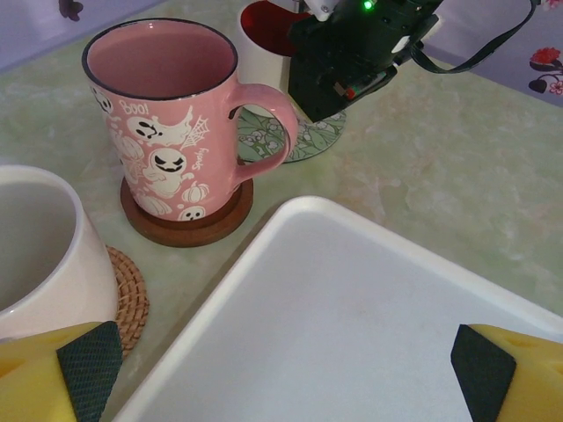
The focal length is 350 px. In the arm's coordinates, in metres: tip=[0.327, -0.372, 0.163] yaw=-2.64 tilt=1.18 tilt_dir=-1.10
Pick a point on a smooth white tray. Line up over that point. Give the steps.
Smooth white tray: at (352, 291)
Spot straight below the gripper: (263, 407)
Error right in the picture ≈ 0.063 m
Error up in the picture ≈ 0.079 m
Picture right, in the arm's axes = (cos(yaw), sin(yaw)) = (cos(-2.64), sin(-2.64)) = (-0.877, -0.481)
Picture up, in the arm's axes = (-sin(yaw), cos(yaw)) = (0.481, -0.877)
Move = error right * picture right + error up * picture up = 0.063 * (-0.877, -0.481) + 0.079 * (0.481, -0.877) = (-0.017, -0.100) m
Target = tip + move = (0.327, -0.372) + (-0.017, -0.100) = (0.310, -0.472) m
Length of the move = sqrt((-0.017)^2 + (-0.100)^2) = 0.101 m
Lined up before moving (within 0.02 m)? 0.101 >= 0.02, so no
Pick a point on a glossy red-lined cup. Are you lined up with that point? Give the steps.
Glossy red-lined cup: at (257, 53)
Spot straight below the gripper: (263, 407)
Error right in the picture ≈ -0.024 m
Error up in the picture ≈ 0.256 m
Picture right, in the arm's axes = (cos(yaw), sin(yaw)) = (cos(-2.64), sin(-2.64)) = (-0.877, -0.481)
Picture up, in the arm's axes = (-sin(yaw), cos(yaw)) = (0.481, -0.877)
Move = error right * picture right + error up * picture up = -0.024 * (-0.877, -0.481) + 0.256 * (0.481, -0.877) = (0.144, -0.213) m
Target = tip + move = (0.327, -0.372) + (0.144, -0.213) = (0.471, -0.585) m
Length of the move = sqrt(0.144^2 + (-0.213)^2) = 0.257 m
Lined up (within 0.02 m)? 0.257 >= 0.02, so no
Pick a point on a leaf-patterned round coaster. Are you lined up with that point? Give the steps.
Leaf-patterned round coaster: at (310, 141)
Spot straight below the gripper: (263, 407)
Error right in the picture ≈ 0.034 m
Error up in the picture ≈ 0.239 m
Picture right, in the arm's axes = (cos(yaw), sin(yaw)) = (cos(-2.64), sin(-2.64)) = (-0.877, -0.481)
Picture up, in the arm's axes = (-sin(yaw), cos(yaw)) = (0.481, -0.877)
Move = error right * picture right + error up * picture up = 0.034 * (-0.877, -0.481) + 0.239 * (0.481, -0.877) = (0.085, -0.226) m
Target = tip + move = (0.327, -0.372) + (0.085, -0.226) = (0.412, -0.598) m
Length of the move = sqrt(0.085^2 + (-0.226)^2) = 0.241 m
Lined up (within 0.02 m)? 0.241 >= 0.02, so no
